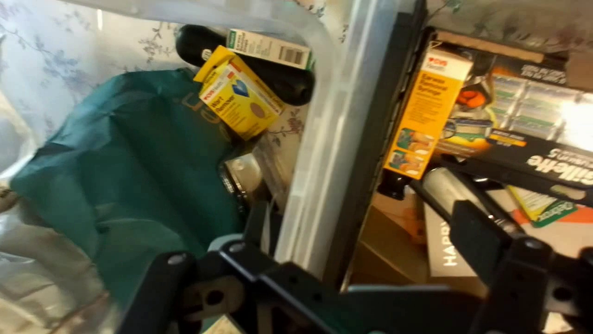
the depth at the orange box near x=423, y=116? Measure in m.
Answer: 0.350 metres or so.
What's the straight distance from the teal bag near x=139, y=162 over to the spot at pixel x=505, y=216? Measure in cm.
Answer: Roughly 40.5 centimetres in a straight line.
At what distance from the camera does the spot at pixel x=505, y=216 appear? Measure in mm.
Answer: That's 398 millimetres.
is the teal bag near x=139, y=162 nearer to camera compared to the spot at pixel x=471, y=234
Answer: No
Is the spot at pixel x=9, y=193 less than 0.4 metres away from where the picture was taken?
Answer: Yes
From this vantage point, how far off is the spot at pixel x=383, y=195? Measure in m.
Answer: About 0.465 metres from the camera.
